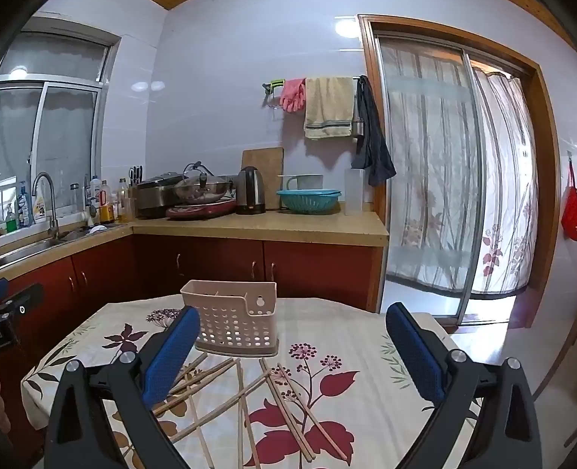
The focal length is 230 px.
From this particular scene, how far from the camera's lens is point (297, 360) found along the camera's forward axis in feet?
1.348

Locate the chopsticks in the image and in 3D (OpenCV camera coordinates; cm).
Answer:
(245, 393), at (-7.6, 27.2, 32.3)

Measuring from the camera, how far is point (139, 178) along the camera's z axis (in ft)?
4.052

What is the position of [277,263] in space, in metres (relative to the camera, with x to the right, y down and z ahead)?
(-0.038, 0.100, 0.782)

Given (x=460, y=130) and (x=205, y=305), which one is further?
(x=460, y=130)

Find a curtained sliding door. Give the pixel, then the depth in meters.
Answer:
(459, 178), 1.129 meters

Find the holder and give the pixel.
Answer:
[233,317]

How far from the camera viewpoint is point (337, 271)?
0.729m

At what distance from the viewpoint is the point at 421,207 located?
1.257 metres

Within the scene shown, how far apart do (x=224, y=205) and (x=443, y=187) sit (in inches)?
50.87

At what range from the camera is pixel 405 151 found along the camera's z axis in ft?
4.027

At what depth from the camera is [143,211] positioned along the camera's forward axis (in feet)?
3.652

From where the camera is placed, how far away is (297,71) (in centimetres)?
112.0

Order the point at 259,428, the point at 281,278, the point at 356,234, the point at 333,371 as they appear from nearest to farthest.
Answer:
the point at 259,428, the point at 333,371, the point at 356,234, the point at 281,278

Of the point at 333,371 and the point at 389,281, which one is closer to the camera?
the point at 333,371

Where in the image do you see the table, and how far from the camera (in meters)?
(365,328), 0.503 meters

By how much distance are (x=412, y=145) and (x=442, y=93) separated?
48.3 cm

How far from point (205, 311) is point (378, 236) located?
51.0cm

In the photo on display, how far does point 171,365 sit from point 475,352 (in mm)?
1680

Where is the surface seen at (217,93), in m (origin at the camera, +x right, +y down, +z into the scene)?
(-0.475, -0.949, 1.286)

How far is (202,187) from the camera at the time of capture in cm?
94.6
